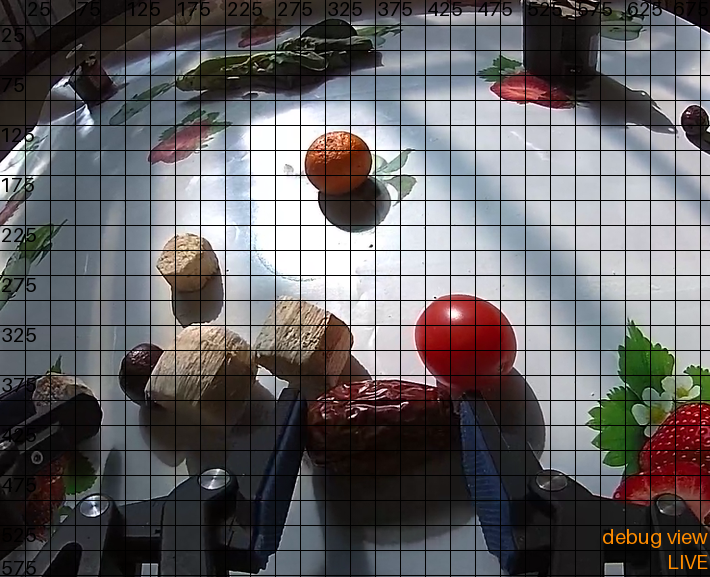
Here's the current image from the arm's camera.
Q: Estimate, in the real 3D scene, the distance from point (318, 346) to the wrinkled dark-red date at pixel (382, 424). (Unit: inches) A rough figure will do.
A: 1
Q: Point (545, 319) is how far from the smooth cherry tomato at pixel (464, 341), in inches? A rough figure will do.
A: 2
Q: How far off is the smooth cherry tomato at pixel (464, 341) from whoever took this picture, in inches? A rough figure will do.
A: 4
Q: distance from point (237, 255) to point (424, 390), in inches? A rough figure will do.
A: 5
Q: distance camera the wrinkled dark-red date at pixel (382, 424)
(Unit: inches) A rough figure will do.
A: 4
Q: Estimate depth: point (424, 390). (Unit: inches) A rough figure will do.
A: 5
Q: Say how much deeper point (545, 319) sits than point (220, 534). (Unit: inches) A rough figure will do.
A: 3
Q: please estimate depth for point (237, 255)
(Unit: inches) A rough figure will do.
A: 8
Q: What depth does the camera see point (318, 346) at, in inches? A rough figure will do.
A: 5
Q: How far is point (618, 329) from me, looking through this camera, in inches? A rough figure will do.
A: 5
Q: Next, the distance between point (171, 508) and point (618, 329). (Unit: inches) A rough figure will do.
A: 6
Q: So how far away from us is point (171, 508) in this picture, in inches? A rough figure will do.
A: 3
